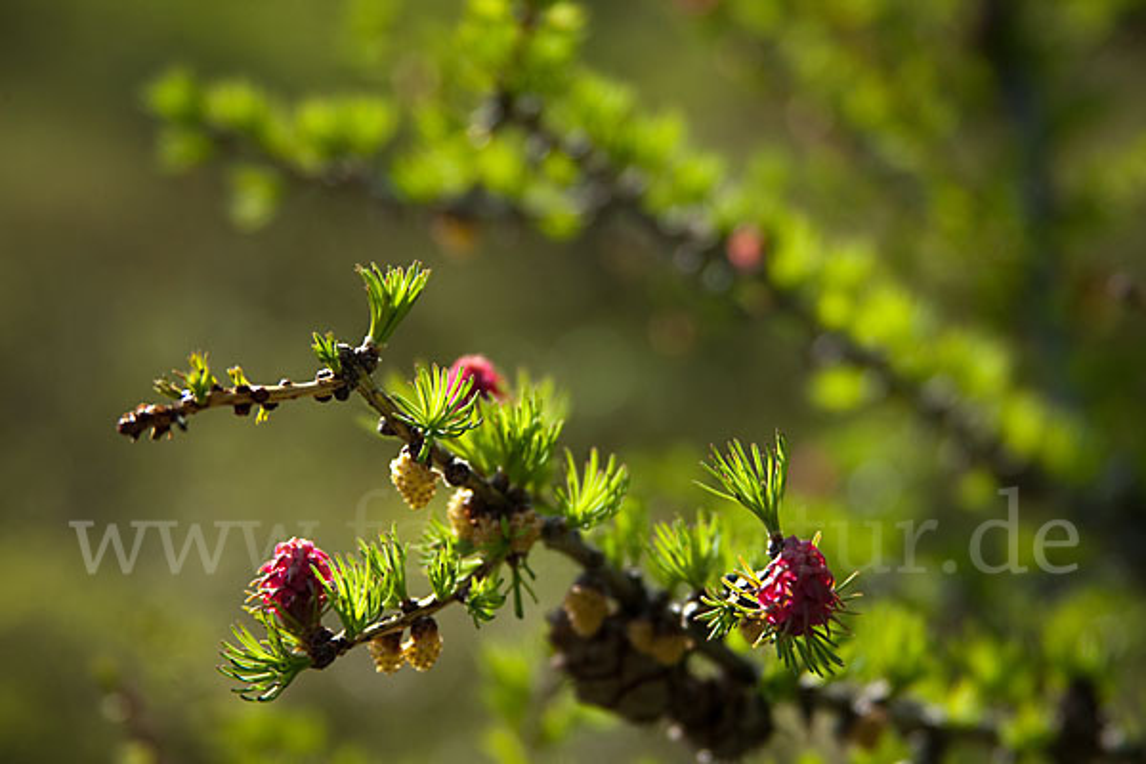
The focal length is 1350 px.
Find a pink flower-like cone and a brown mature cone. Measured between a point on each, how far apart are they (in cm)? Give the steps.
Pink flower-like cone: pixel (295, 583), depth ≈ 17.0 cm
Brown mature cone: pixel (659, 690), depth ≈ 19.9 cm
Difference in the image plane ≈ 5.2 cm
Depth difference = 19.9 - 17.0 = 2.9 cm
Straight-line distance = √(difference in the image plane² + depth difference²) = √(5.2² + 2.9²) = 6.0 cm
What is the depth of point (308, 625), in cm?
16.9
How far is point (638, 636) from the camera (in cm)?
19.0
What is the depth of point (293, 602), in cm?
17.0
